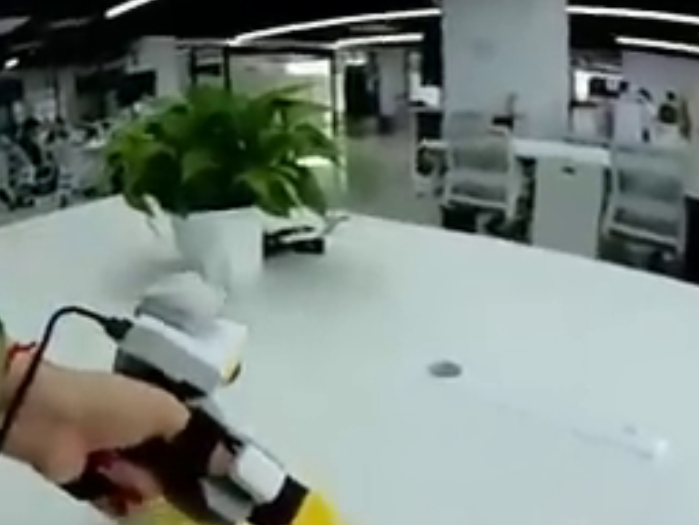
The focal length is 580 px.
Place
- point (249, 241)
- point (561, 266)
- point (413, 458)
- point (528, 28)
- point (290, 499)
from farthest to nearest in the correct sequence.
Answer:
point (528, 28) > point (561, 266) > point (249, 241) > point (413, 458) > point (290, 499)

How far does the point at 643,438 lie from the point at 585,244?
279.9cm

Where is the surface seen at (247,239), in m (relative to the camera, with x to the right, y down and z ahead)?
(-0.159, -0.038, 0.901)

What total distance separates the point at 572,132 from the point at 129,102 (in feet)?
14.803

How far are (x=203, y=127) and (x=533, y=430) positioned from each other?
0.613 metres

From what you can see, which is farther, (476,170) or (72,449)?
(476,170)

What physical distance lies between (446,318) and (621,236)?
8.596ft

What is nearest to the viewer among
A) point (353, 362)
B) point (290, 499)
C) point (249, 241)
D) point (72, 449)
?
point (72, 449)

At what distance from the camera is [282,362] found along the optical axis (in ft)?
2.135

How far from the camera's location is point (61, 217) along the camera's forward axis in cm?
174.4

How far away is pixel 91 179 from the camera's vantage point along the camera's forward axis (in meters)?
5.511

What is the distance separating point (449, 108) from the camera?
5557mm

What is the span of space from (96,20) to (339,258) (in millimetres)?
5731

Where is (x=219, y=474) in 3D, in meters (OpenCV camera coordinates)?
(-0.072, 0.118, 0.302)

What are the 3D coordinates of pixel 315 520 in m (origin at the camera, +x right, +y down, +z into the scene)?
(-0.019, 0.154, 0.321)

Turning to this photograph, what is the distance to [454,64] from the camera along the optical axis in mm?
5437

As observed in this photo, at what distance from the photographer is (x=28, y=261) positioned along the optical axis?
3.974 feet

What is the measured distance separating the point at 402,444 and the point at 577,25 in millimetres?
6211

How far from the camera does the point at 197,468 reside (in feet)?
0.992

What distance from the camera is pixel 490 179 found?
11.085ft

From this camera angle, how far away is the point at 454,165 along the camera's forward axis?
355.1cm

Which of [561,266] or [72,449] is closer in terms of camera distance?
[72,449]
